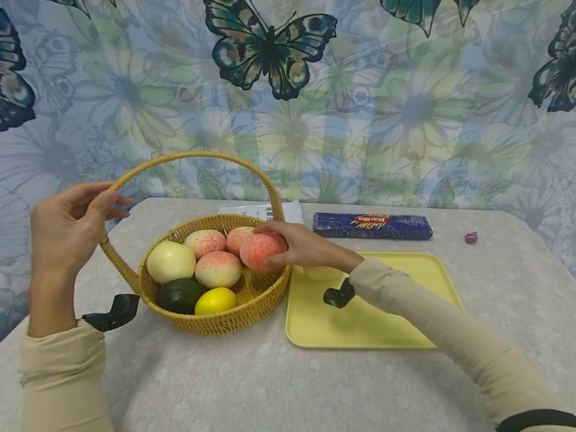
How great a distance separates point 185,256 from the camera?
515 millimetres

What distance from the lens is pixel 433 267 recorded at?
1.776 feet

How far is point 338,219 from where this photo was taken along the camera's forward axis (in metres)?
0.659

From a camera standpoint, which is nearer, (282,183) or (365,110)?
(365,110)

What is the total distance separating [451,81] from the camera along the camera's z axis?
52.9 centimetres

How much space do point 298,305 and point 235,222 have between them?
0.227 m

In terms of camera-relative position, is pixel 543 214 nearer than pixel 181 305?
No

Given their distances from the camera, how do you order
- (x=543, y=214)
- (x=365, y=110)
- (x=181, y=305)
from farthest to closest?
(x=543, y=214), (x=365, y=110), (x=181, y=305)

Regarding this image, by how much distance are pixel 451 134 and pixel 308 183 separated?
1.170 ft

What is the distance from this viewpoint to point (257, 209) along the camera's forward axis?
0.727 meters

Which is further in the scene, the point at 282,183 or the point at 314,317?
the point at 282,183

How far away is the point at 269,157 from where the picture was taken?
2.291 feet

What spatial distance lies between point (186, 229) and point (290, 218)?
0.758 ft

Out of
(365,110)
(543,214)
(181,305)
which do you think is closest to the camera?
(181,305)

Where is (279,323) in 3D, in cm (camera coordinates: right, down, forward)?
(-1.3, 19.6, 47.7)

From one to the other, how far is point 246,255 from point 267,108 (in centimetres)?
35.0

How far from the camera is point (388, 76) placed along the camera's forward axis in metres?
0.525

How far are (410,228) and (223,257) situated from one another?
1.302ft

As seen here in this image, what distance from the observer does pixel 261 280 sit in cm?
55.6

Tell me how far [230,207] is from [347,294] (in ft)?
1.431

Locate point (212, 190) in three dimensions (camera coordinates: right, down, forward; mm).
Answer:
(-195, -75, 784)

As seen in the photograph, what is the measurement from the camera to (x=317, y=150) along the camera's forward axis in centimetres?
67.6

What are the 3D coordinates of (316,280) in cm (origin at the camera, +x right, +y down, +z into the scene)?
(5.3, 13.5, 54.3)
